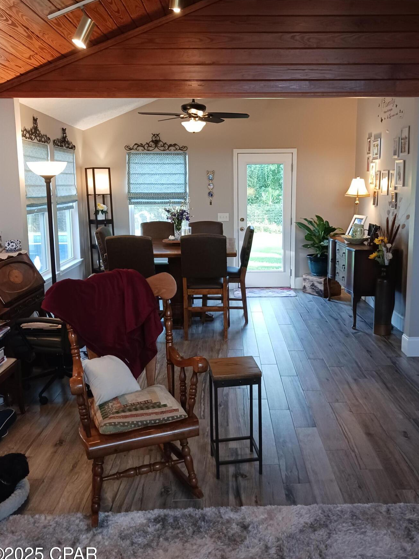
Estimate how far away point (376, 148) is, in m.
6.39
